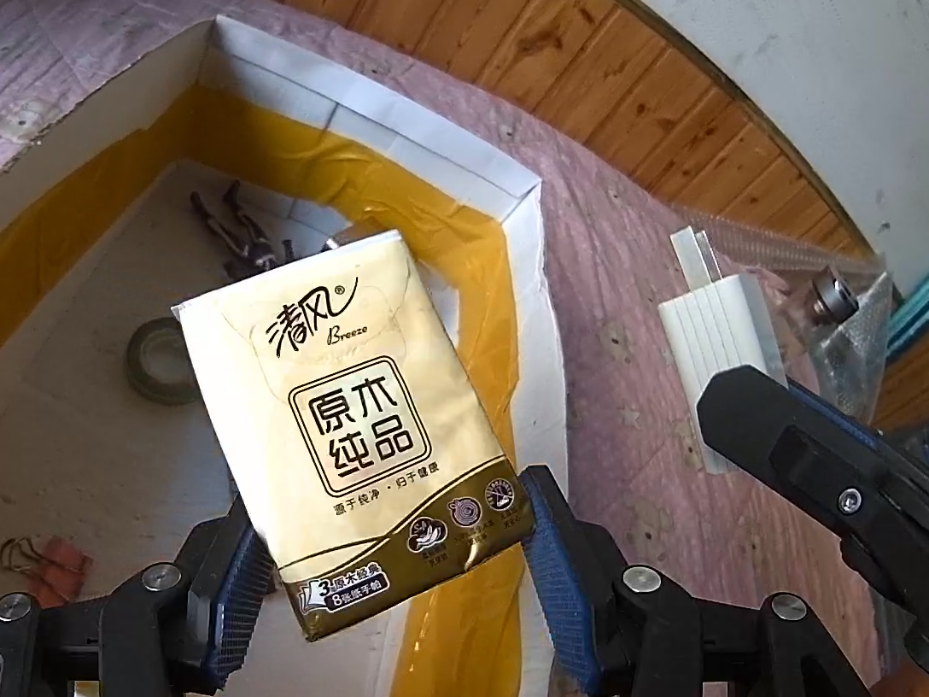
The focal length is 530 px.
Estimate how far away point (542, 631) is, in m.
0.146
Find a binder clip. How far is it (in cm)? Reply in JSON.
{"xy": [50, 553], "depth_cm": 17.3}
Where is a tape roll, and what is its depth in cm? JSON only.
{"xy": [161, 361], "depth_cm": 25.9}
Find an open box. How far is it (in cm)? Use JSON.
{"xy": [517, 216], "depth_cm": 31.6}
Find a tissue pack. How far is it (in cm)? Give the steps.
Location: (358, 427)
Edges: (233, 482), (465, 371)
Span in pixels = sqrt((465 - 233)^2 + (482 - 371)^2) = 257 px
Real span: about 5.1 cm
Depth = focal length * real span / span in pixels = 530 * 5.1 / 257 = 10.5 cm
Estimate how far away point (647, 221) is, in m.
0.665
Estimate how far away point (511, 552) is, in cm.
18.4
